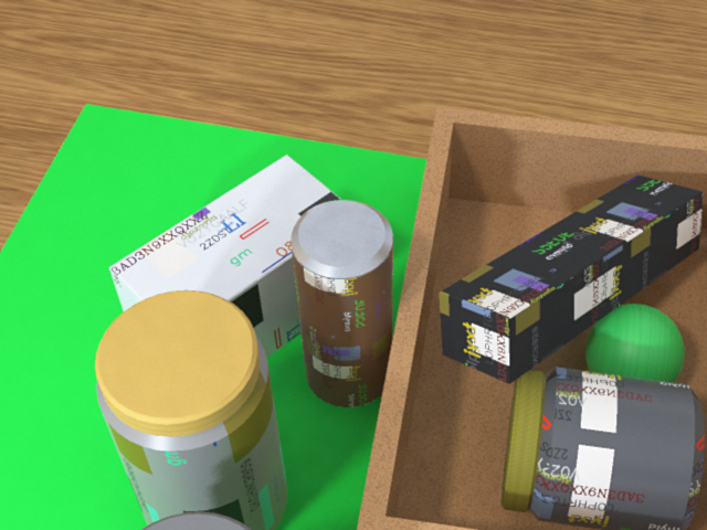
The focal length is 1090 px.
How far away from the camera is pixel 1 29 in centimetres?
209.5

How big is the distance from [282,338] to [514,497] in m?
0.187

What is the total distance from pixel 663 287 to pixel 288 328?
24.3 cm

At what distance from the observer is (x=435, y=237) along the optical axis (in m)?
0.657

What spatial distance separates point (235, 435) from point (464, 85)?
5.069 feet

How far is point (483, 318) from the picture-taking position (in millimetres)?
560

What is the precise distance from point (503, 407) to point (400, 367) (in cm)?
9.7

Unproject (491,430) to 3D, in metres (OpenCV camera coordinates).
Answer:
(0.081, 0.097, 0.635)

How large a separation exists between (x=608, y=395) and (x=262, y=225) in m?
0.222

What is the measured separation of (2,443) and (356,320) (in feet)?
0.751

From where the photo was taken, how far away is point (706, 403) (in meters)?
0.642

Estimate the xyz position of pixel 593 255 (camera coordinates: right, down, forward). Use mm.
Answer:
(133, -5, 598)

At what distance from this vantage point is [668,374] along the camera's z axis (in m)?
0.611

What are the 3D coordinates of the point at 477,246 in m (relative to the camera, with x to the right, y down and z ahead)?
(0.083, -0.012, 0.722)

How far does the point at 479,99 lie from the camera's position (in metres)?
1.943

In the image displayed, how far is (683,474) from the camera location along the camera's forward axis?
533 mm

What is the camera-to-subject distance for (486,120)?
0.694 metres

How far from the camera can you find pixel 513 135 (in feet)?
2.273
